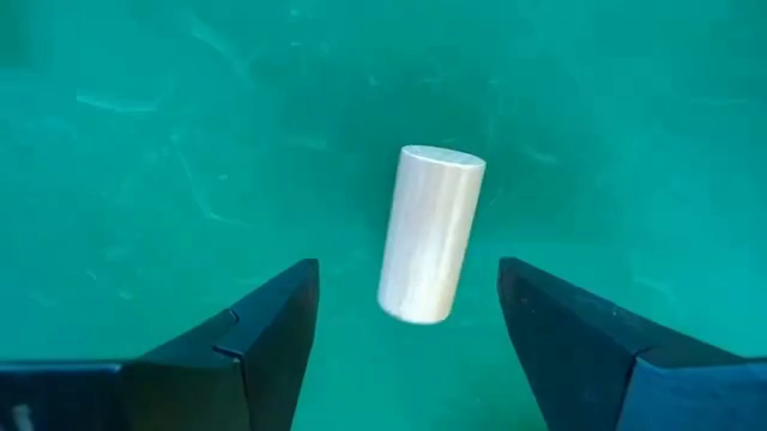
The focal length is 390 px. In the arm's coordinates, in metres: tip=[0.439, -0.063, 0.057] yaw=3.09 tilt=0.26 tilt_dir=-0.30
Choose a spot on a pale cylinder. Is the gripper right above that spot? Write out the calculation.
Pale cylinder: pixel (430, 234)
Going straight down, the gripper lands at: (431, 245)
Error right in the picture ≈ 0.000 m
Error up in the picture ≈ 0.004 m
Picture right, in the arm's axes = (cos(yaw), sin(yaw)) = (cos(3.09), sin(3.09)) = (-0.999, 0.052)
Picture up, in the arm's axes = (-sin(yaw), cos(yaw)) = (-0.052, -0.999)
Move = error right * picture right + error up * picture up = 0.000 * (-0.999, 0.052) + 0.004 * (-0.052, -0.999) = (0.000, -0.004) m
Goal = tip + move = (0.439, -0.063) + (0.000, -0.004) = (0.439, -0.067) m
Length of the move = sqrt(0.000^2 + (-0.004)^2) = 0.004 m
Lined up (within 0.02 m)? 0.004 < 0.02, so yes
